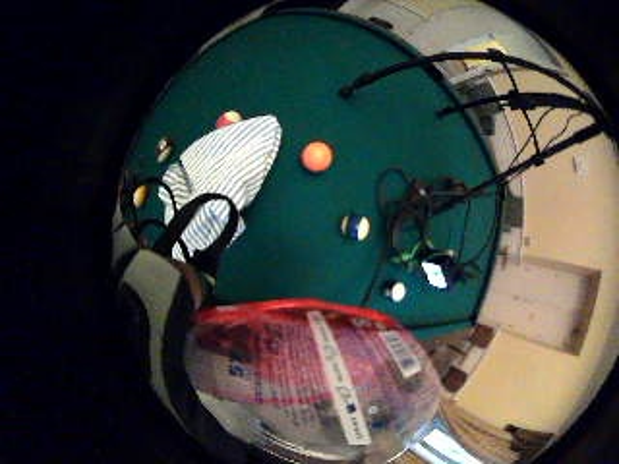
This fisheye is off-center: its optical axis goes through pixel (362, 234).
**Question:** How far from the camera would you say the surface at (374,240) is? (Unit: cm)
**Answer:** About 37.3 cm from the camera.

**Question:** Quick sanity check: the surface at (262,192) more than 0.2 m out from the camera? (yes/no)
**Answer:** yes

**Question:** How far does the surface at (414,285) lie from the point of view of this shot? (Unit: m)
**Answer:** Around 0.452 m.

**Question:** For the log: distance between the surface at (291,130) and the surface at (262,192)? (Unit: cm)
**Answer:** Straight line: 14.5 cm.

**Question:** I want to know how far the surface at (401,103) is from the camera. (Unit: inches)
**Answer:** 15.2 in.

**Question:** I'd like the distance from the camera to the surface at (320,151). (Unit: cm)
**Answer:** I'd estimate 24.3 cm.

